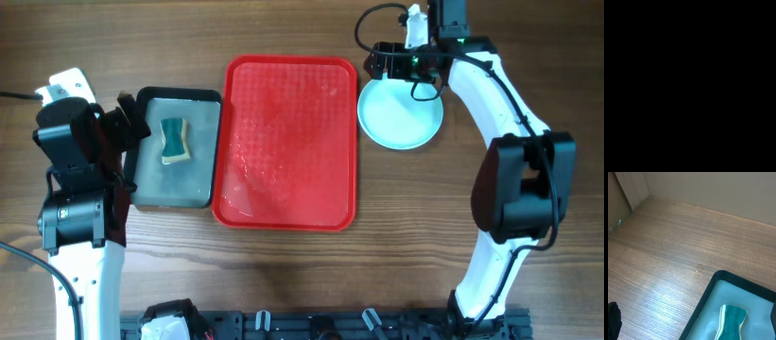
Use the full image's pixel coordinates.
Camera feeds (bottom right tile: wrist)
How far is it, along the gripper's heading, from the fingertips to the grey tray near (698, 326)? 0.173 m.
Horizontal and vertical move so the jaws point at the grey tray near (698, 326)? 0.006 m right, then 0.228 m down.
